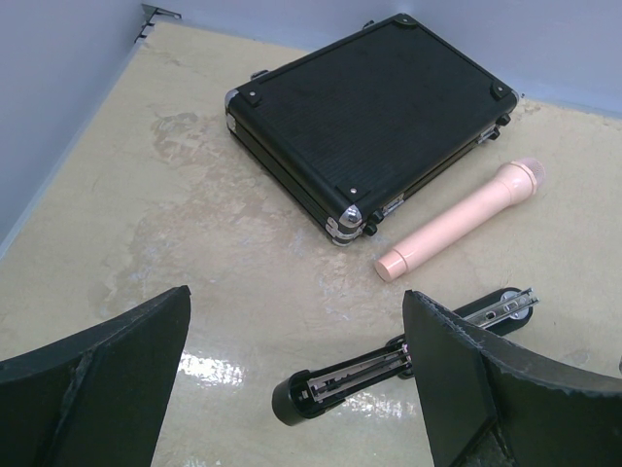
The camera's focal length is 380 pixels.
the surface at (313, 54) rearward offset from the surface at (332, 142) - 0.064 m
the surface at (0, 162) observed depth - 0.373 m
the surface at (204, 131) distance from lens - 0.453 m
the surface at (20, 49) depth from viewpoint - 0.375 m
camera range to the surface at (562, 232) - 0.440 m
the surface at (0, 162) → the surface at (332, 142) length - 0.332 m
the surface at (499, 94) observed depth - 0.445 m
